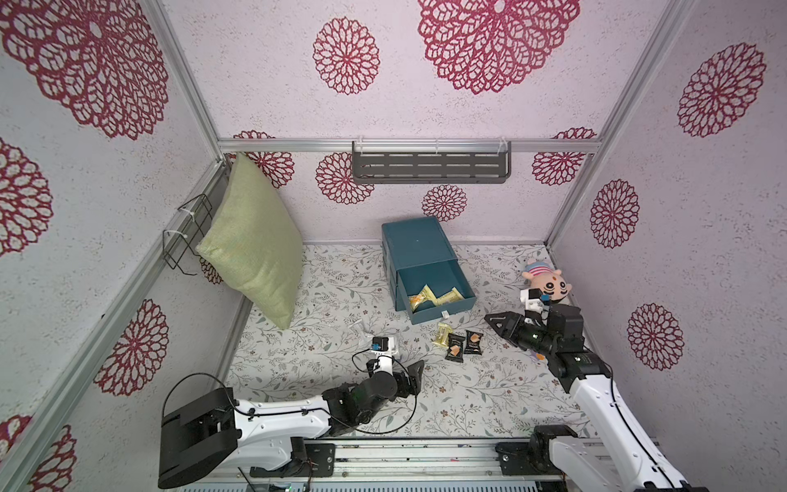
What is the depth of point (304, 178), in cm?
106.3
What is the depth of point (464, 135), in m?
0.955
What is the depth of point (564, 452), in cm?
60.6
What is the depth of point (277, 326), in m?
0.992
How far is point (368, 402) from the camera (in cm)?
59.7
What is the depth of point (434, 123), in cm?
92.4
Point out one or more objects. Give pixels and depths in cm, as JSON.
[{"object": "green pillow", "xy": [264, 261], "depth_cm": 86.5}]
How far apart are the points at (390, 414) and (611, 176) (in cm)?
97.2
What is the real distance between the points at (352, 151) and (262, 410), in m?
0.732
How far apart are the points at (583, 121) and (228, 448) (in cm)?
118.2
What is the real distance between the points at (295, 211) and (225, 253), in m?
0.464
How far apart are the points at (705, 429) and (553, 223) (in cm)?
77.0
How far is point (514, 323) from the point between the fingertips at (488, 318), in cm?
10.9
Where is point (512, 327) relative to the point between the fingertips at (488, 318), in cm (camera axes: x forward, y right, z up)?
-10.8, 2.1, -0.4
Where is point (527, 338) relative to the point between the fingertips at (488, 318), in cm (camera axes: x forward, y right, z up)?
-11.5, 5.2, -2.8
